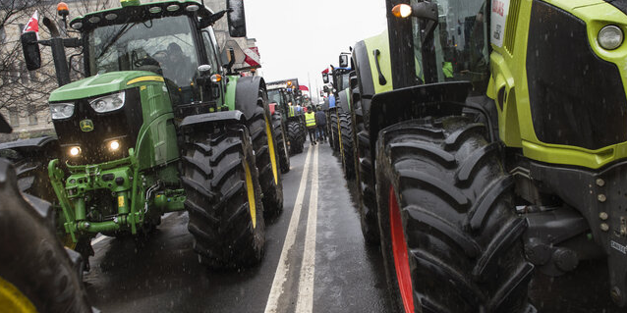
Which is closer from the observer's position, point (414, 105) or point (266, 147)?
point (414, 105)

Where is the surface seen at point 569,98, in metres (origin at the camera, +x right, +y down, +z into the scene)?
(1.25, -0.28, 2.44)

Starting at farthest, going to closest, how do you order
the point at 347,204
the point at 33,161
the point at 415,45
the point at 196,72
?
the point at 347,204, the point at 196,72, the point at 33,161, the point at 415,45

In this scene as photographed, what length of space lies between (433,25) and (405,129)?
3.11ft

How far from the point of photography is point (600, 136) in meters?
2.28

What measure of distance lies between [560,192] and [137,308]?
141 inches

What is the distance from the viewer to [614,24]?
2240 millimetres

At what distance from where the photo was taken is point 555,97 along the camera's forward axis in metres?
2.50

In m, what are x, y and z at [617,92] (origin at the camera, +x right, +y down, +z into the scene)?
(1.35, -0.28, 2.21)

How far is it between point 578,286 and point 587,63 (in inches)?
85.3

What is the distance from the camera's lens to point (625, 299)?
226 centimetres

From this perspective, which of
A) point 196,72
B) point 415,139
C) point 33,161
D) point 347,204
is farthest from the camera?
point 347,204

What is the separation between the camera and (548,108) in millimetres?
2544

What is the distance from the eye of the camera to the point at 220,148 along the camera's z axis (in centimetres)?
505

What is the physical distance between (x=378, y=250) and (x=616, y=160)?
3399 millimetres

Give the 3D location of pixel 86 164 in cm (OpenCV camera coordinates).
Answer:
(-228, 8, 516)

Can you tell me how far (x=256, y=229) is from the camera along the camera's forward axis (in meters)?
5.43

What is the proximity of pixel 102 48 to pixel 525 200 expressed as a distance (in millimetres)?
5132

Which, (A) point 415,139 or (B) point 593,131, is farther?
(A) point 415,139

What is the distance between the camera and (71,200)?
4996 mm

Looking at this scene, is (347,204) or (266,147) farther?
(347,204)

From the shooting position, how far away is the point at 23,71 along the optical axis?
14.0 m

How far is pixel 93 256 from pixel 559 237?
5.35 m
